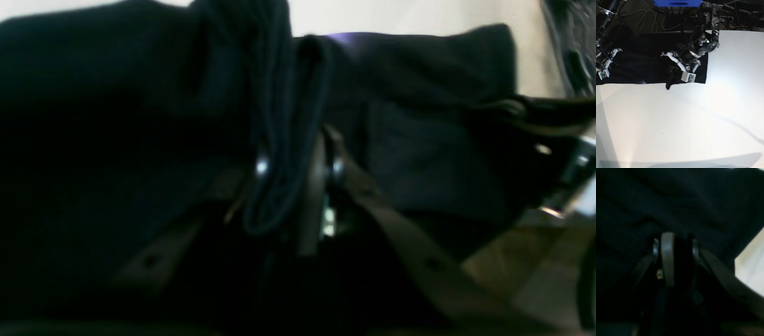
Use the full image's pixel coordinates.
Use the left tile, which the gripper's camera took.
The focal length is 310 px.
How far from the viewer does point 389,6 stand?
25.5cm

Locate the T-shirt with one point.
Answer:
[268, 127]

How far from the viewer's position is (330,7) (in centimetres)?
22.3

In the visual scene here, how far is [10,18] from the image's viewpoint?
0.119 m

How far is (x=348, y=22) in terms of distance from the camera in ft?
0.757
